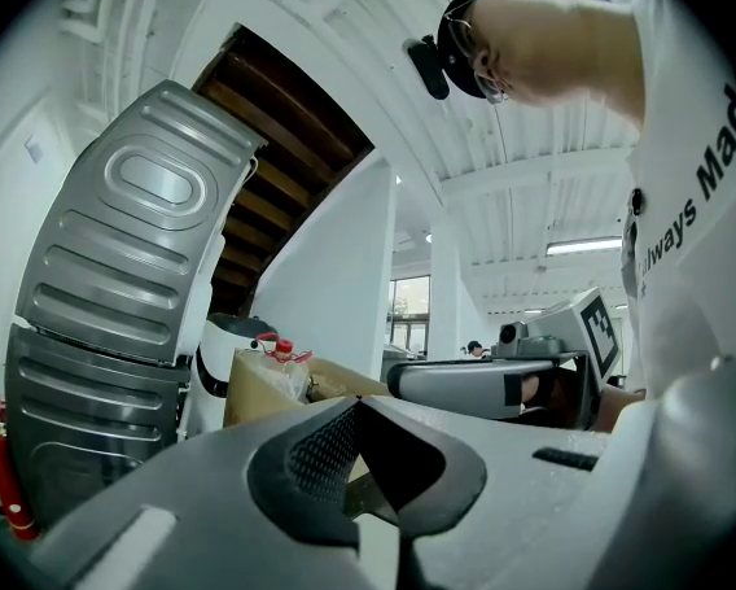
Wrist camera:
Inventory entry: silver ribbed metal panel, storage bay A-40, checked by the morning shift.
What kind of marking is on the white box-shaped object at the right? A black-and-white square marker
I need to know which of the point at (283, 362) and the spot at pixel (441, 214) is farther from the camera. The spot at pixel (441, 214)
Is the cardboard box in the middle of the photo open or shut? The cardboard box is open.
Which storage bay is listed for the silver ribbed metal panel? The panel is listed in storage bay A-40.
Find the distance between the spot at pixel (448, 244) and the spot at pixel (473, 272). 2.60 meters
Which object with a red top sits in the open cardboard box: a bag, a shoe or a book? Bag
